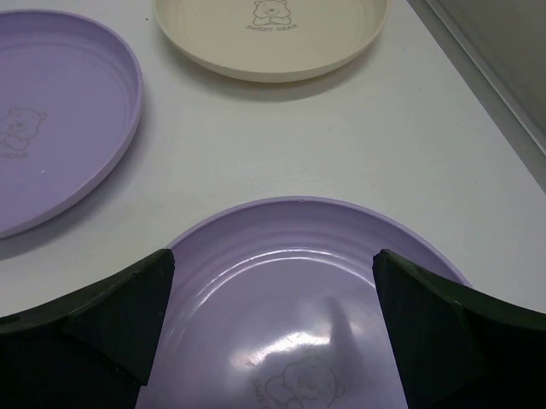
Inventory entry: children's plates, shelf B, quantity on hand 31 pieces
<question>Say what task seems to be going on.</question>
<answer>The gripper seems to be positioned to pick up or move one of the plates.</answer>
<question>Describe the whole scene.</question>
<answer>Two purple plates and one cream plate, each printed with a cartoon bear, sit on a white surface. Two dark gripper fingers reach in from the lower left and lower right, over the nearest purple plate. A grey strip runs along the edge of the surface at the upper right.</answer>
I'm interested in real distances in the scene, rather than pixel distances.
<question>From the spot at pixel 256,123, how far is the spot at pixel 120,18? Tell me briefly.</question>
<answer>Approximately 17.6 centimeters.</answer>
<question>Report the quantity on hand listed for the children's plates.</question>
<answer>The entry lists 31 pieces on hand.</answer>
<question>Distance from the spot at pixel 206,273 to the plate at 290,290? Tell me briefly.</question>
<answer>Best guess: 4.8 centimeters.</answer>
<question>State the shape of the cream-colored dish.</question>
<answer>It is round, with a raised rim.</answer>
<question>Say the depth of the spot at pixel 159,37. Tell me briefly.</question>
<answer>The depth is 29.0 centimeters.</answer>
